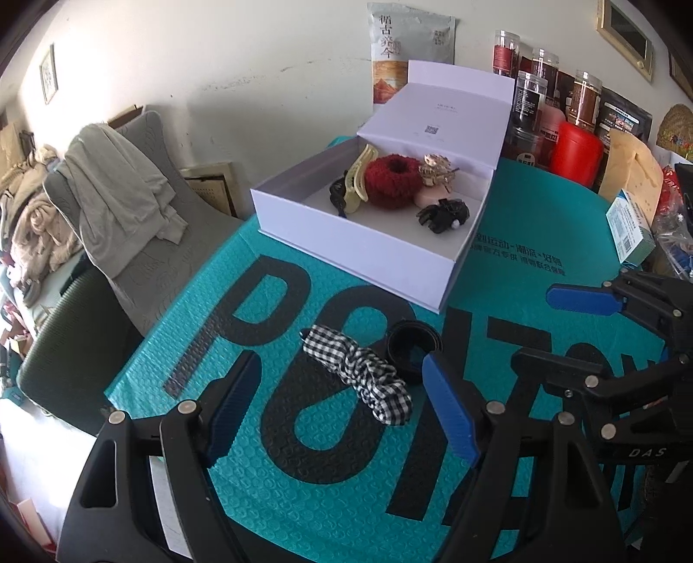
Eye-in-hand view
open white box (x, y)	(368, 247)
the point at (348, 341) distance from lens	19 centimetres
